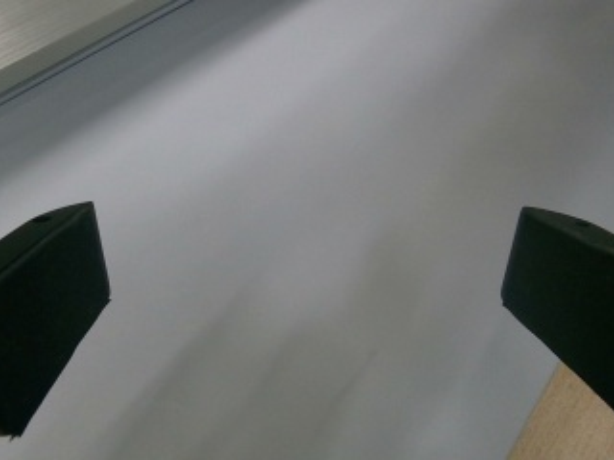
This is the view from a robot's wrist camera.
The camera depth at the surface at column 394, row 376 is 13.1 cm.
The surface at column 135, row 198 and the surface at column 52, row 190 sit about 3.4 cm from each other.
The distance between the camera and the surface at column 52, row 190 comes out to 15.9 cm.
From the lens, the surface at column 112, row 112 is about 18.5 cm away.
The surface at column 135, row 198 and the surface at column 135, row 315 differ in depth, and the closer of them is the surface at column 135, row 315.
Taking depth into account, the surface at column 112, row 112 and the surface at column 167, row 234 are 7.5 cm apart.
